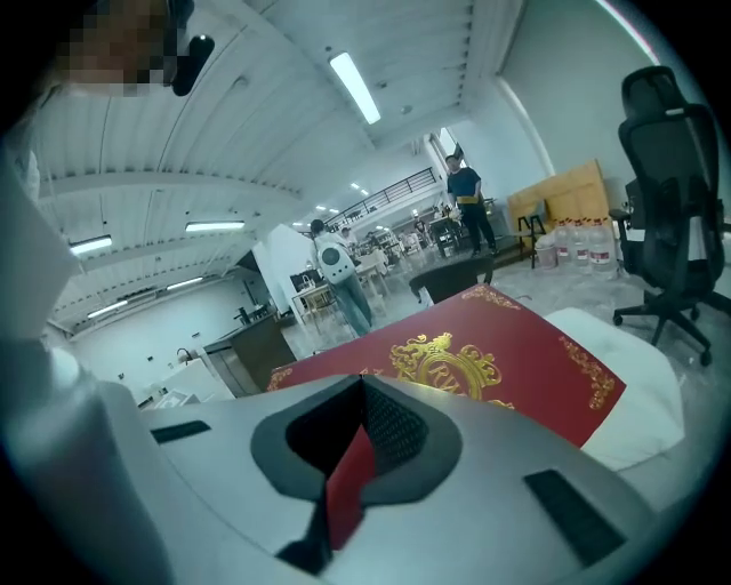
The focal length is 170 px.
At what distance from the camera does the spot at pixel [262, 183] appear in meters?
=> 2.3 meters or so.
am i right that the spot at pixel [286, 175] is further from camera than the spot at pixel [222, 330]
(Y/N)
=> N
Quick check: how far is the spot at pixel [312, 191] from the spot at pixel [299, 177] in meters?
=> I'd say 0.5 meters.
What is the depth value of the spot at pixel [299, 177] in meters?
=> It's 2.7 meters away.
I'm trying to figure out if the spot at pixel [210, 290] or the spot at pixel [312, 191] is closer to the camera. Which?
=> Closer: the spot at pixel [312, 191]
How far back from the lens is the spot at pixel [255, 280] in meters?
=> Maybe 4.4 meters.
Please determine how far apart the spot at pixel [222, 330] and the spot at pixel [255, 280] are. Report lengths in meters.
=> Looks like 1.7 meters.
